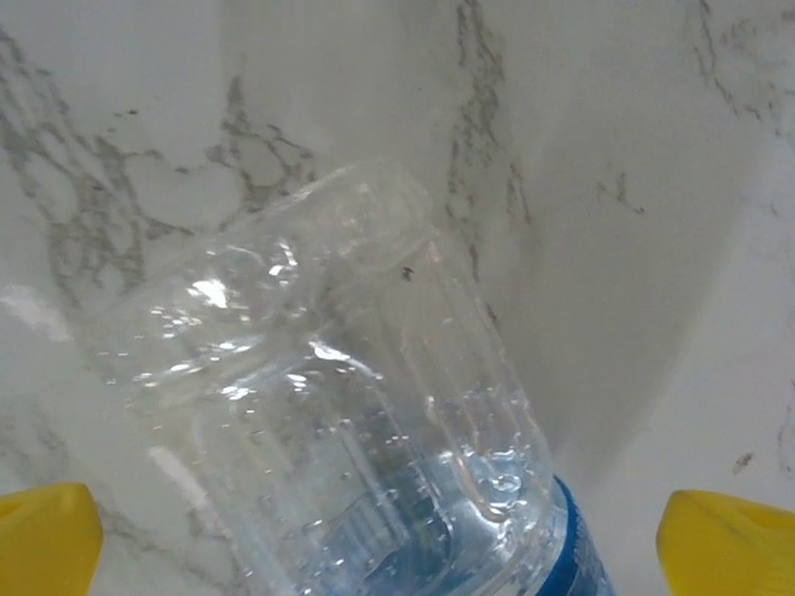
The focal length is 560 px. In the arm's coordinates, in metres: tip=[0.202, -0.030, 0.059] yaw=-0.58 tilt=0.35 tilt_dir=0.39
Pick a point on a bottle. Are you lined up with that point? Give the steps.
Bottle: pixel (346, 456)
Where the gripper would land: (339, 415)
Error right in the image ≈ 0.002 m
Error up in the image ≈ -0.011 m
Image right, in the arm's axes = (cos(yaw), sin(yaw)) = (cos(-0.58), sin(-0.58)) = (0.836, -0.548)
Image up, in the arm's axes = (-sin(yaw), cos(yaw)) = (0.548, 0.836)
Move = error right · image right + error up · image up = 0.002 · (0.836, -0.548) + (-0.011) · (0.548, 0.836) = (-0.004, -0.010) m
Goal = tip + move = (0.202, -0.030) + (-0.004, -0.010) = (0.198, -0.040) m
Length of the move = √((-0.004)² + (-0.010)²) = 0.011 m
Lined up (within 0.02 m)? 0.011 < 0.02, so yes
